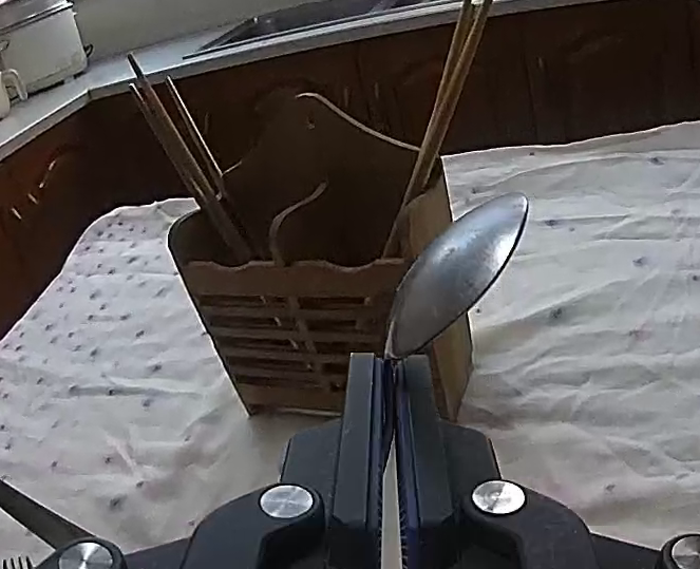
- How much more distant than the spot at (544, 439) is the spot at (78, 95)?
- roughly 1.11 metres
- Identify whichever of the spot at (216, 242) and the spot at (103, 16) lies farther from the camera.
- the spot at (103, 16)
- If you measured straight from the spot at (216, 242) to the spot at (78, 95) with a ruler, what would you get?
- roughly 1.29 metres
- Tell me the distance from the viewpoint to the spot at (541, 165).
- roughly 0.58 metres
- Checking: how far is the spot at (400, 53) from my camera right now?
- roughly 1.27 metres
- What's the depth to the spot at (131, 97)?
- roughly 1.46 metres
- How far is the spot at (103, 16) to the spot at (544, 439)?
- roughly 2.18 metres
